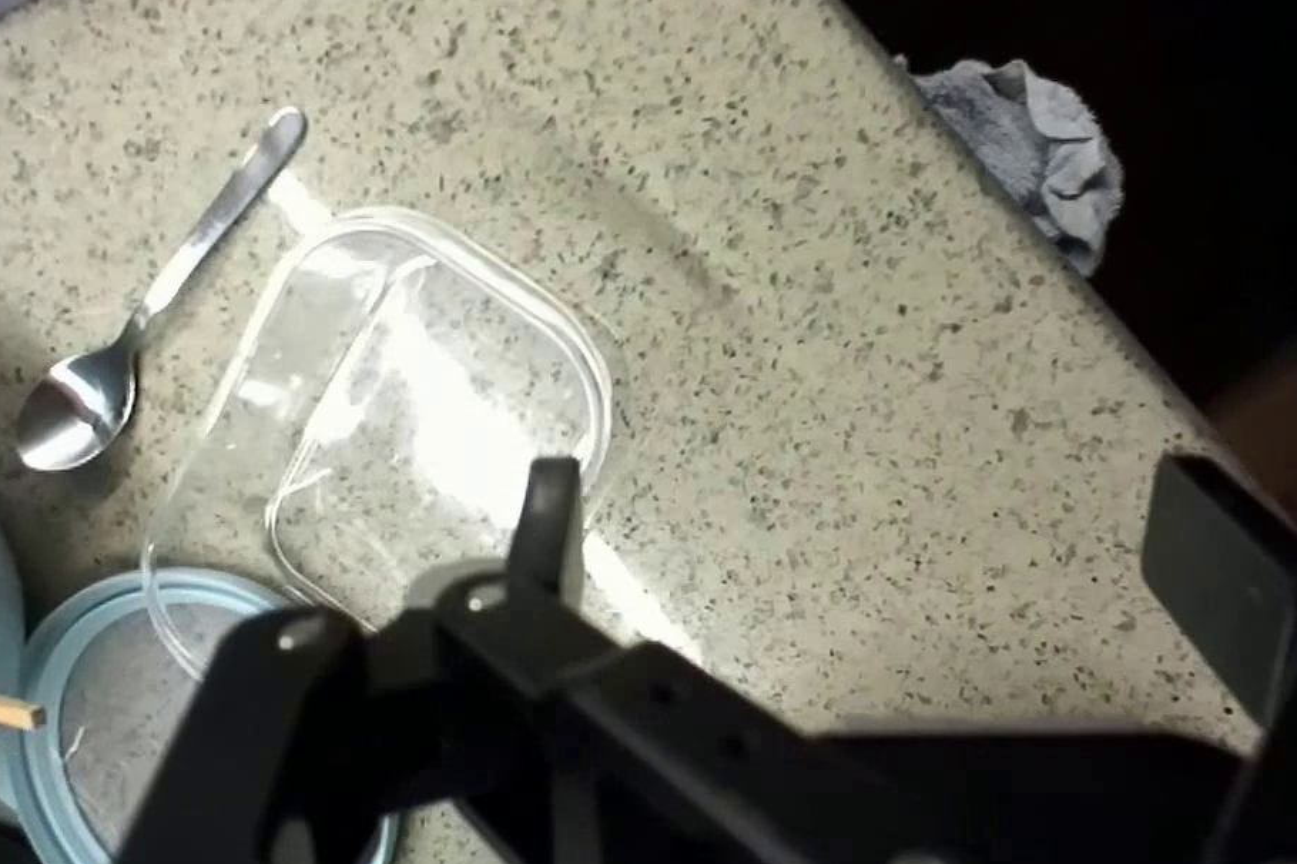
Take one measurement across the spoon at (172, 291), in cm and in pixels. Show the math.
Real span ≈ 18.3 cm
Endpoints: (32, 467), (306, 124)
Span in pixels = √((306 − 32)² + (467 − 124)²) = 439 px
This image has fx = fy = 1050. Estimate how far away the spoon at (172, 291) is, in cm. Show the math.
Distance = focal length × real span / span in pixels = 1050 × 18.3 / 439 = 43.8 cm
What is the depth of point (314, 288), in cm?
41.7
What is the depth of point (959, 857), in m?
0.07
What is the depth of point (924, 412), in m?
0.38
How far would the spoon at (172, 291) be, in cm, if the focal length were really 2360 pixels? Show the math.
Distance = focal length × real span / span in pixels = 2360 × 18.3 / 439 = 98.4 cm
